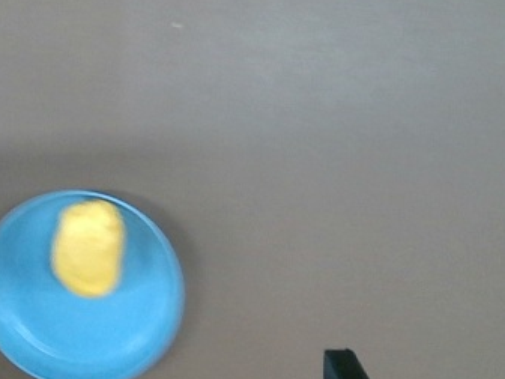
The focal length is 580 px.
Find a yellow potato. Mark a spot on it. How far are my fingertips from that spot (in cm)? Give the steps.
Where the fingertips would meet: pixel (153, 361), depth ~ 16.4 cm
Yellow potato: pixel (89, 236), depth ~ 52.5 cm
Ahead = object depth - fingertip depth = 52.5 - 16.4 = 36.1 cm
Right of the fingertips ~ -8.1 cm
Down from the fingertips ~ 1.9 cm
Distance = sqrt(ahead**2 + right**2 + down**2) = sqrt(36.1**2 + (-8.1)**2 + 1.9**2) = 37.0 cm
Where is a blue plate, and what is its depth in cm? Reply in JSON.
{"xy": [75, 342], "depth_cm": 58.4}
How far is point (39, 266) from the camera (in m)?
0.577
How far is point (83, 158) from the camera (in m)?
0.573
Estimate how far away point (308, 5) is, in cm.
55.2
